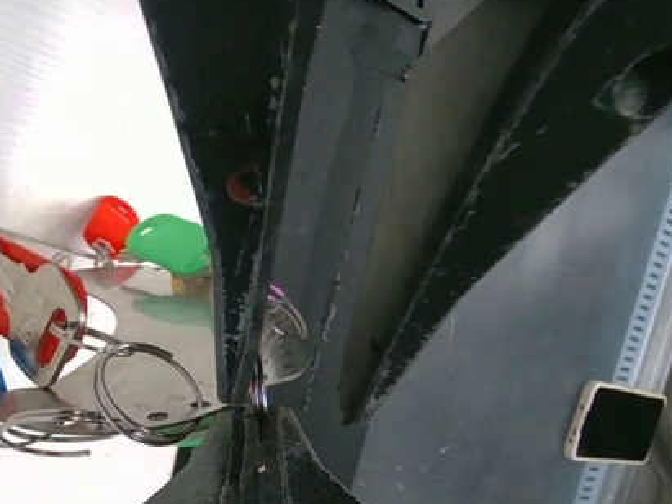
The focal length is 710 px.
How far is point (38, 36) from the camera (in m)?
0.320
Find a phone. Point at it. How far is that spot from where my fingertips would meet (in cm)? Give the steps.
Where the fingertips would meet: pixel (263, 423), depth ≈ 14.9 cm
Phone: pixel (610, 436), depth ≈ 71.5 cm
Ahead = object depth − fingertip depth = 71.5 − 14.9 = 56.6 cm
Right of the fingertips ≈ 34.5 cm
Down from the fingertips ≈ 8.4 cm
Distance = √(ahead² + right² + down²) = √(56.6² + 34.5² + 8.4²) = 66.8 cm
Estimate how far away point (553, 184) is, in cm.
8.3
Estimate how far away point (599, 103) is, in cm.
7.4
